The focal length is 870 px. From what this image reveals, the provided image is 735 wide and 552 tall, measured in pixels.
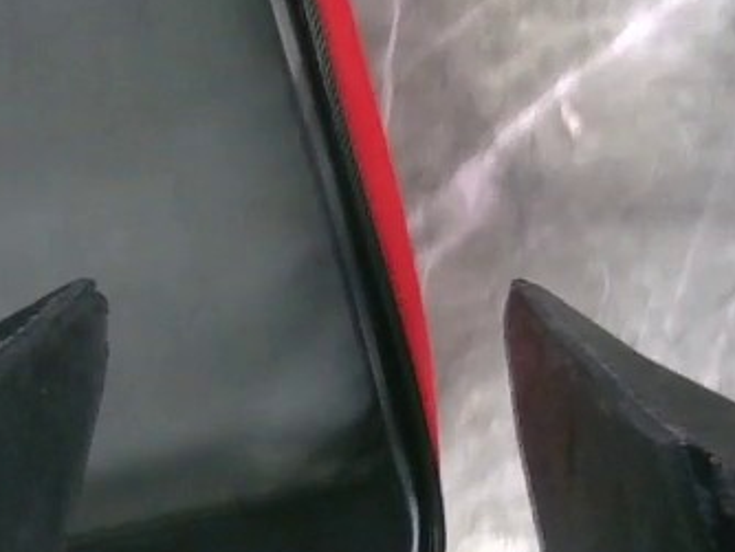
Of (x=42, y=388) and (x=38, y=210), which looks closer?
(x=42, y=388)

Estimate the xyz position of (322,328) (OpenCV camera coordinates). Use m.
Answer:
(-0.012, 0.014, 0.237)

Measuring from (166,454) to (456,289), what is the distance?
9.3 cm

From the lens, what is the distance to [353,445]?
24.2 cm

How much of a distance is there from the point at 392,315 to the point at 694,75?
117 mm

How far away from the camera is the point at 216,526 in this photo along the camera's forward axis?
0.243m

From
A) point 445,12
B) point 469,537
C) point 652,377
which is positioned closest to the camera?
point 652,377

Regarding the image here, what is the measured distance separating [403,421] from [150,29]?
0.130 metres

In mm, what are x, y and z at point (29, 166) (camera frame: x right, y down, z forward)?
(-94, -30, 234)

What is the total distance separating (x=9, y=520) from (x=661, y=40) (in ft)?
0.611

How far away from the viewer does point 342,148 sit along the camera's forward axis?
15.3 cm

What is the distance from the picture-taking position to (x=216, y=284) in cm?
23.8

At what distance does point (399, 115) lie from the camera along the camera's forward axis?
0.226m

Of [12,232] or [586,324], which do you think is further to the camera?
[12,232]

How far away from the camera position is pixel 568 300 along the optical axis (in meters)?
0.235

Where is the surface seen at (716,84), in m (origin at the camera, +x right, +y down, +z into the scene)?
(0.089, -0.049, 0.221)

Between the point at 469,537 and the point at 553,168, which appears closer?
the point at 553,168

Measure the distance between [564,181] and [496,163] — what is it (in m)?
0.018

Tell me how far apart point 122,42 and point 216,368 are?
92mm

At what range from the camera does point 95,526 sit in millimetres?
252

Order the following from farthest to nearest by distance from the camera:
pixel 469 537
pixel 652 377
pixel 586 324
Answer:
pixel 469 537
pixel 586 324
pixel 652 377

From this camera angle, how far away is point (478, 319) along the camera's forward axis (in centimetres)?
23.8

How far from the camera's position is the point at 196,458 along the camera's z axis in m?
0.246
